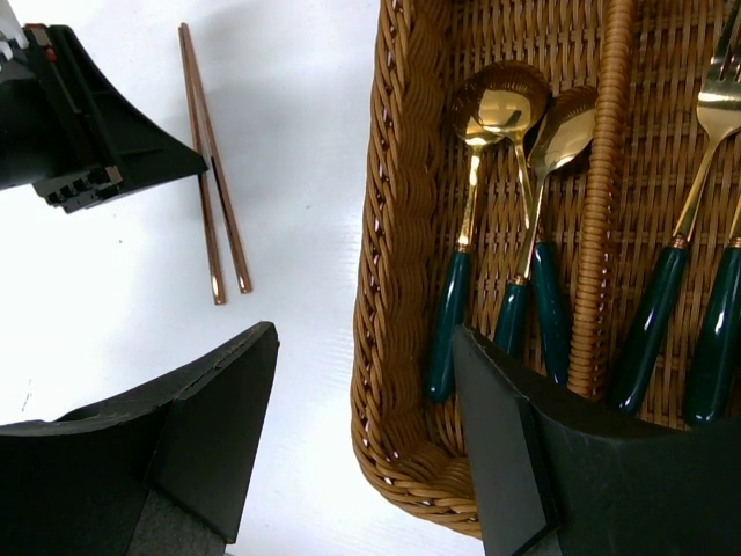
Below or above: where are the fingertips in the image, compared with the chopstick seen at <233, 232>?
Below
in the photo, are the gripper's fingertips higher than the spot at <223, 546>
Yes
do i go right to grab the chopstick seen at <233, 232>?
No
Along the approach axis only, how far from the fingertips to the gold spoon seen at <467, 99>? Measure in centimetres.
15.0 cm
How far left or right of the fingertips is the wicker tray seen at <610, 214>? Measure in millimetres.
96 mm right
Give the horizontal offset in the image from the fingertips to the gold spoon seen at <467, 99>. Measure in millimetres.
52 mm right
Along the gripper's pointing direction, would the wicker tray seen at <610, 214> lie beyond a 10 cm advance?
No
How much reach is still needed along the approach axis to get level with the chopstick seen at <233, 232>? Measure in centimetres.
16.2 cm
